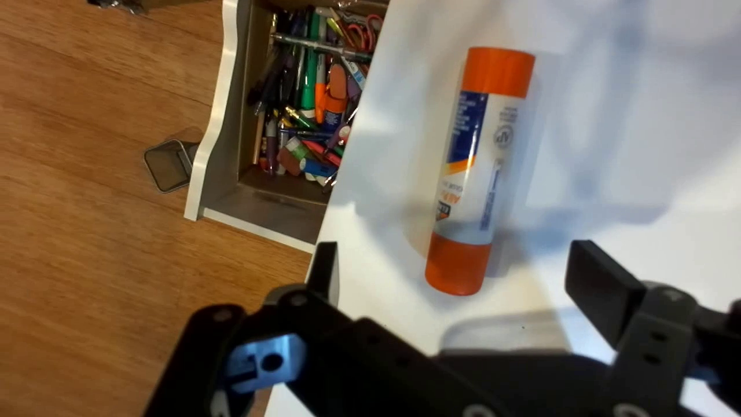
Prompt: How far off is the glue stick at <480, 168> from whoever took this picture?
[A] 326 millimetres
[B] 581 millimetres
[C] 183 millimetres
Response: C

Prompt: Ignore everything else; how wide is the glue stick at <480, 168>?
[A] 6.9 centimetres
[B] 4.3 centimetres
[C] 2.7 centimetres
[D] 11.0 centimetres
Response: C

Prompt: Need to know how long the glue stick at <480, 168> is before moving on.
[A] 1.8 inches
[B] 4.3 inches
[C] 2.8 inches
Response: B

